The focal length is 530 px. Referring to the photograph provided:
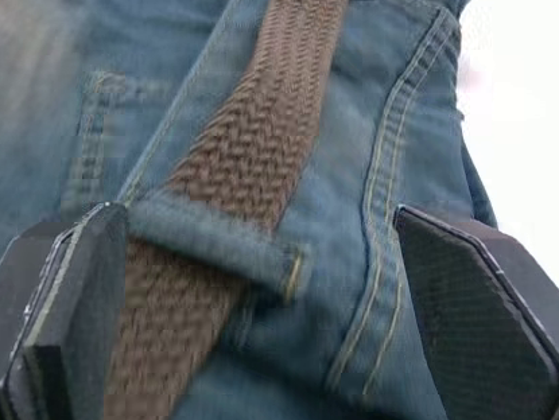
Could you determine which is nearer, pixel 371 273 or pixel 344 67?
pixel 371 273

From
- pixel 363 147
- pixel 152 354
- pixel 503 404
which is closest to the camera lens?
pixel 503 404

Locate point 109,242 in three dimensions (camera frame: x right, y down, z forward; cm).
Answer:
(-2.6, 0.5, 7.8)

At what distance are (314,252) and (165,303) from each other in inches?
1.60

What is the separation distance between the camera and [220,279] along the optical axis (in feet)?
0.41

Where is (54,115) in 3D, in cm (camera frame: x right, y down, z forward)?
(-6.7, -2.8, 15.1)

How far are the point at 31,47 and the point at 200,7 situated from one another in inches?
2.91

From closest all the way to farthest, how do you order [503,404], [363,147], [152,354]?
[503,404]
[152,354]
[363,147]

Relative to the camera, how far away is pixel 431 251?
87 mm

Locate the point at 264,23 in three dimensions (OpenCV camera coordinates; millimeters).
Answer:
(-6, -71, 200)

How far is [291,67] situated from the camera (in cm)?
18.3

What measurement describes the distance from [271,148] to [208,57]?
0.06 meters

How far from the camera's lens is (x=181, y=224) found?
4.93 inches

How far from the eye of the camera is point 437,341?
8.6cm

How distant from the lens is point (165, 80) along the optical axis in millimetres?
179

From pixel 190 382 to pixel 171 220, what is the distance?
37 mm

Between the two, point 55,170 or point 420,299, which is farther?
point 55,170

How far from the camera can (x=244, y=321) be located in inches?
4.91

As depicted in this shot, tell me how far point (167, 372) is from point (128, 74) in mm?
106

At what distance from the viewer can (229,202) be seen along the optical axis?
5.32 inches

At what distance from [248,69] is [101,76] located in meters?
0.05

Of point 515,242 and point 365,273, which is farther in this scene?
point 365,273

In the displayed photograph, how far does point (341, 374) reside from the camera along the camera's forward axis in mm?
124
